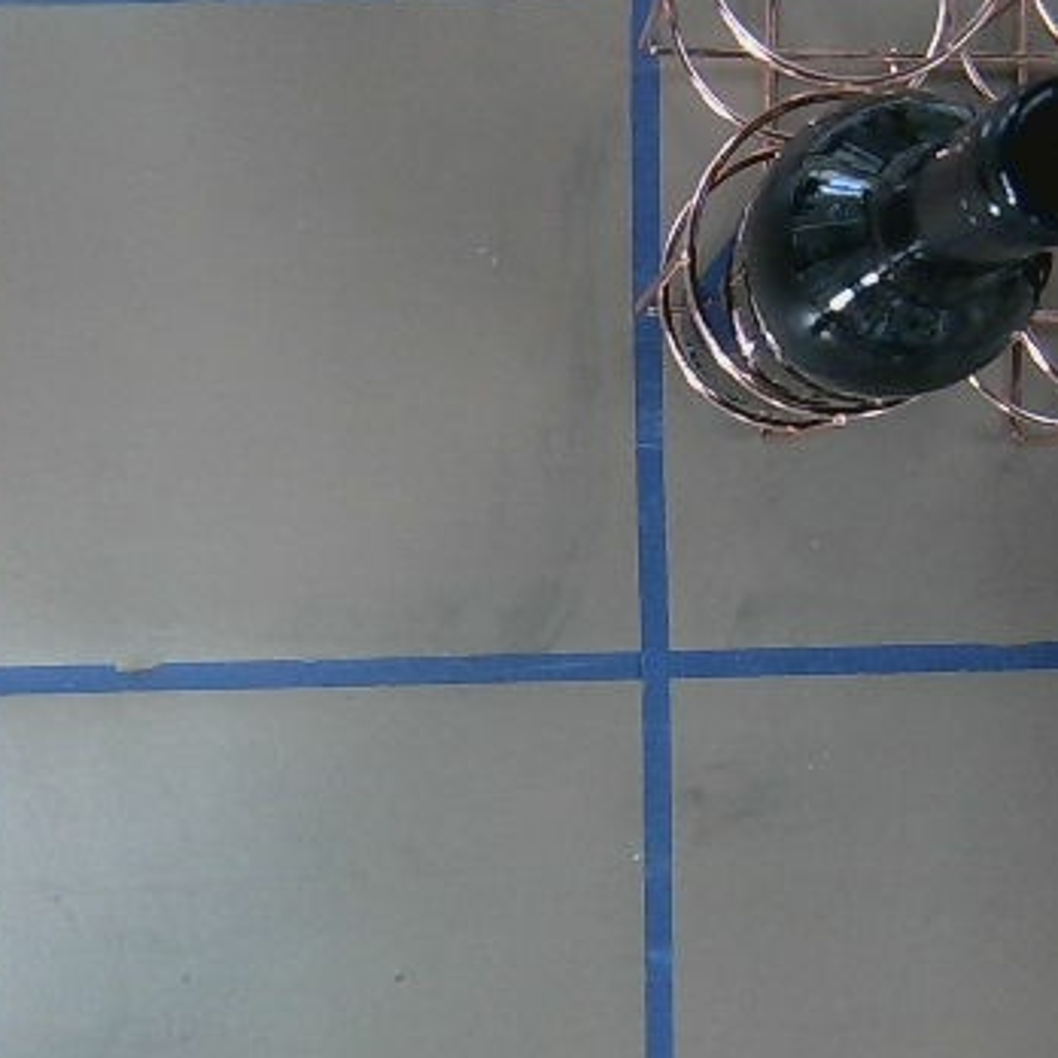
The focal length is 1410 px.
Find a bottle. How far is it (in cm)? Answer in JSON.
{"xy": [901, 226], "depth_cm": 29.7}
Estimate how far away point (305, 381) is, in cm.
49.0
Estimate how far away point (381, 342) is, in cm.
48.9
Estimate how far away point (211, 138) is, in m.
0.486
